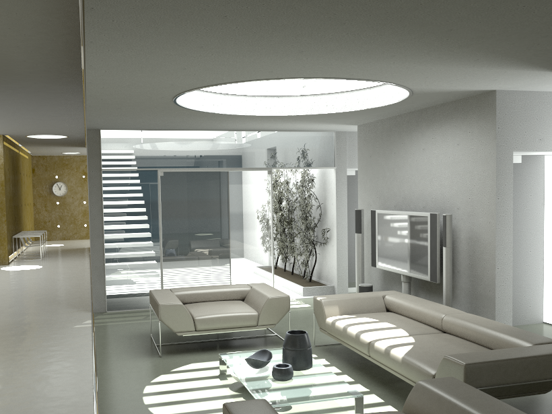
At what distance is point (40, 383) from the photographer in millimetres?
5438

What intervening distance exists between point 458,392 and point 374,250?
4.68m

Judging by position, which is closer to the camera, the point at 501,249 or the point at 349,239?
the point at 501,249

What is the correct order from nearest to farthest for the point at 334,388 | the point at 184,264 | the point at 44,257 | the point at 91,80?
the point at 334,388 → the point at 91,80 → the point at 184,264 → the point at 44,257

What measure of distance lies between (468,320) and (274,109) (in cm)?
358

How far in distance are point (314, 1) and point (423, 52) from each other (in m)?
1.50

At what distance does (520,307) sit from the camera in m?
6.36

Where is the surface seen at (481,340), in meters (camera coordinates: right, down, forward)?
(1.70, 1.11, 4.98)

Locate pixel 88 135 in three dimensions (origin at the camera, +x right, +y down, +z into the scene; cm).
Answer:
(-273, -104, 863)

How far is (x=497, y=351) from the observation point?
4.29m

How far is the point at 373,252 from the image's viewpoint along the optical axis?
26.5ft

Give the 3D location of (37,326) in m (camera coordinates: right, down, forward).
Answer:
(-3.20, 1.60, 7.85)

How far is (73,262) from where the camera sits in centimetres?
1518

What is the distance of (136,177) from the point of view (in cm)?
885

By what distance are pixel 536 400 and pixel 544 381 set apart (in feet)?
2.79

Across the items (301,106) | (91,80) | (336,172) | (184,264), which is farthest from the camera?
(336,172)

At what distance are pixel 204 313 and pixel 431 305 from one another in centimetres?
239

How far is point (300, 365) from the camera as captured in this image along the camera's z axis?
5.08 meters

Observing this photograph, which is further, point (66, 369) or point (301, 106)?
point (301, 106)

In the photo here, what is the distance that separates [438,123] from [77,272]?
30.5 feet

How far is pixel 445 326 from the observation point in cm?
547

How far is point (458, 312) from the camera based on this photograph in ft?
18.5
